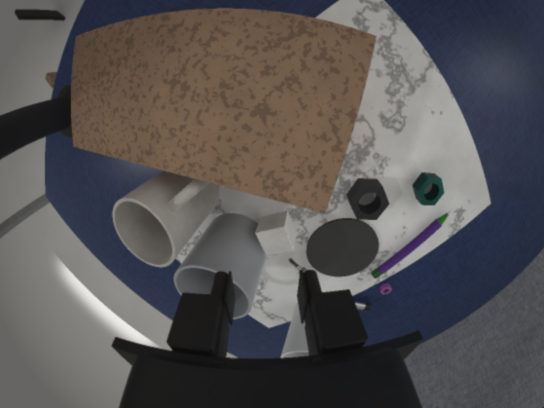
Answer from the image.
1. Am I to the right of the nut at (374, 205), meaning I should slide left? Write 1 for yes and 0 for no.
0
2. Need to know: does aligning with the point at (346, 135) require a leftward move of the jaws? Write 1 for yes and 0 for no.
0
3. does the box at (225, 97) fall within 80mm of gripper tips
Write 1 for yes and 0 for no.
0
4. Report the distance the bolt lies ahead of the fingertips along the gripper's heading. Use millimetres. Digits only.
124
